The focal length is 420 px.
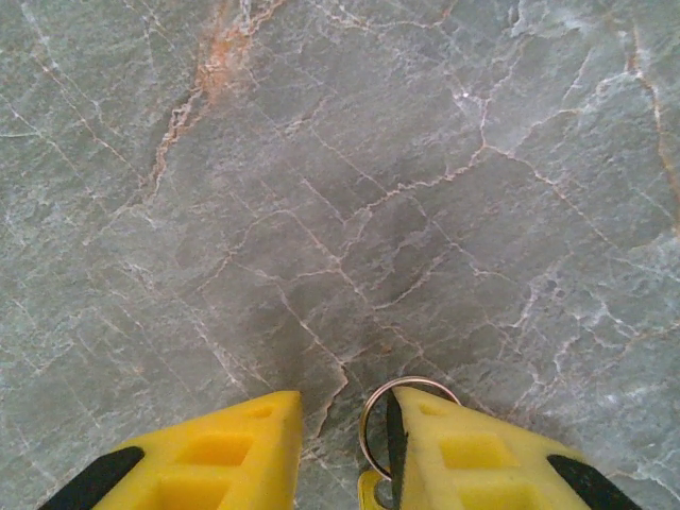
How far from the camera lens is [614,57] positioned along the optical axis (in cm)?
8.3

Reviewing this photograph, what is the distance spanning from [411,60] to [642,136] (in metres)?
0.049

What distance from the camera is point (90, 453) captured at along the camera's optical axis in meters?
0.104

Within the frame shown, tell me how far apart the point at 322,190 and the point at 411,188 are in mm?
19

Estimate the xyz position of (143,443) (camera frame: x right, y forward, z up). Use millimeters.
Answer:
(-32, 69, -31)

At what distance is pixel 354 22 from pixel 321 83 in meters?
0.014

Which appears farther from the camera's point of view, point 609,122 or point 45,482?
point 45,482

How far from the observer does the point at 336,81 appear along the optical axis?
8.8 centimetres

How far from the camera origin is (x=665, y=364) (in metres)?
0.088

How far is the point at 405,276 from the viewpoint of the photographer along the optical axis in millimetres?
91

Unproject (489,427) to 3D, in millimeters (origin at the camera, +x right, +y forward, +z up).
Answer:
(27, 71, -30)

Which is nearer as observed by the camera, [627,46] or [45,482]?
[627,46]

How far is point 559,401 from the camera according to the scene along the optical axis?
0.091 meters

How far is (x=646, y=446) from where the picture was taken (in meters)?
0.091

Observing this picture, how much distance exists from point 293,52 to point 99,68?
4.4 cm

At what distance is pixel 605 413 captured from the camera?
0.298 feet

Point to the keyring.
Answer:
(374,417)
